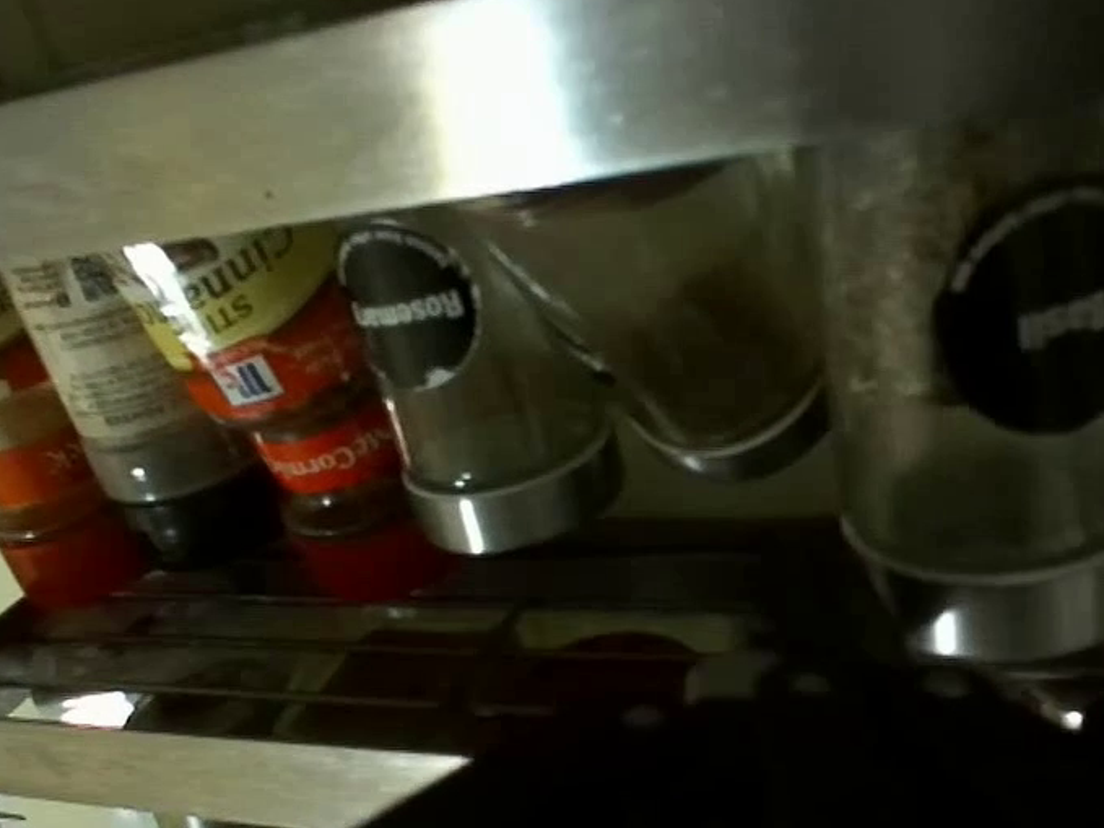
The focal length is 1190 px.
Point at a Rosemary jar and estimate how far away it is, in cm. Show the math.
Position in the image: (498, 384)
Opposite edges: (443, 246), (538, 544)
Apparent size = sqrt((538 - 443)**2 + (544 - 246)**2) = 313 px
Physical size ~ 5.8 cm
Distance from the camera = focal length * physical size / apparent size = 1190 * 5.8 / 313 = 22.1 cm
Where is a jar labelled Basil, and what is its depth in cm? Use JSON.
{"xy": [1002, 352], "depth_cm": 14.9}
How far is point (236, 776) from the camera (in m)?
0.253
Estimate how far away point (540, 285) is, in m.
0.190
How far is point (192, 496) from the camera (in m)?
0.273
